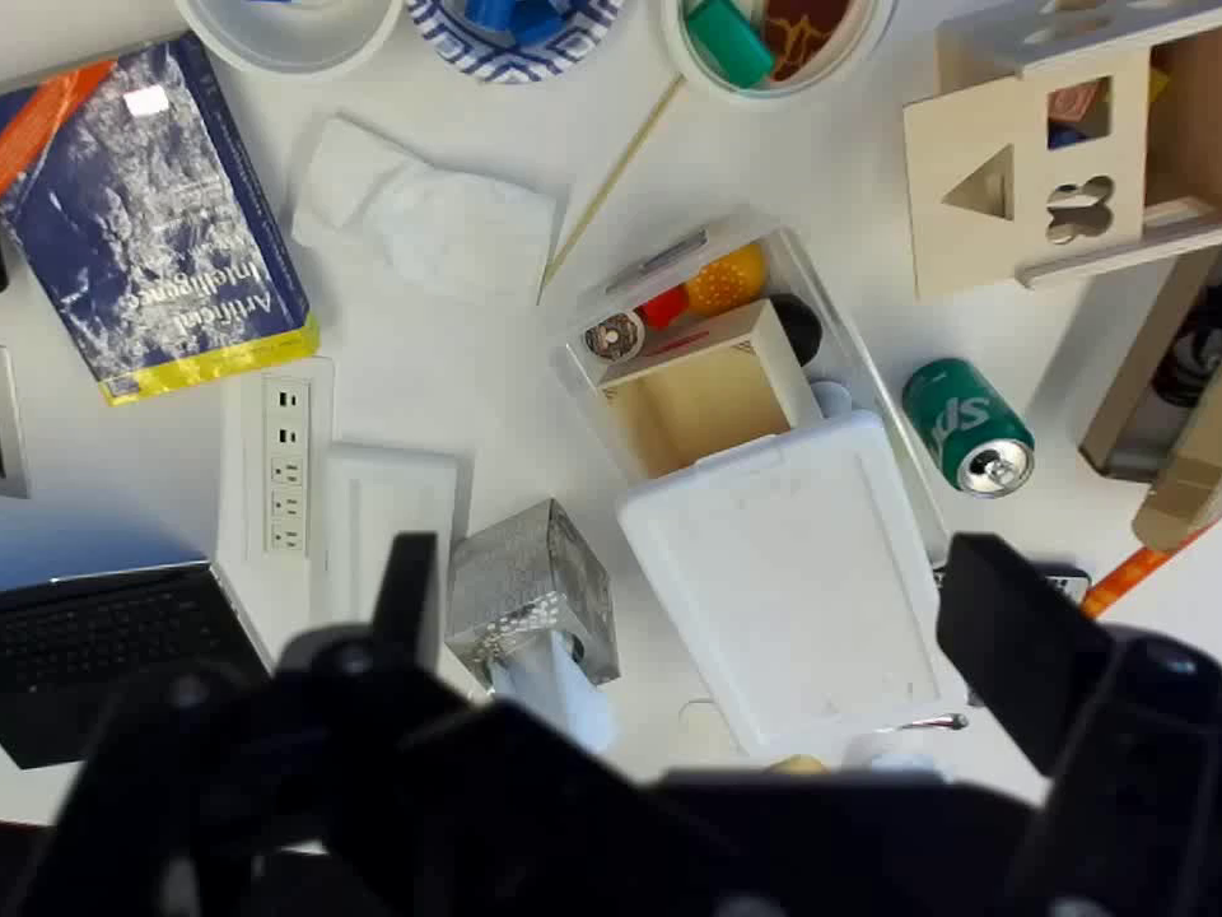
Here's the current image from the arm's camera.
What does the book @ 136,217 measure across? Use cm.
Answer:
Approx. 18.6 centimeters
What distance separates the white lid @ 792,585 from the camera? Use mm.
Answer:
Approx. 738 millimeters
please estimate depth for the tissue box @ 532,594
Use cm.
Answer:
Approx. 74.4 centimeters
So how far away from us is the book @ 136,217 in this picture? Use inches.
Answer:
Approx. 26.5 inches
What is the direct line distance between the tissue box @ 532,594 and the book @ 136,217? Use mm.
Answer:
Approx. 408 millimeters
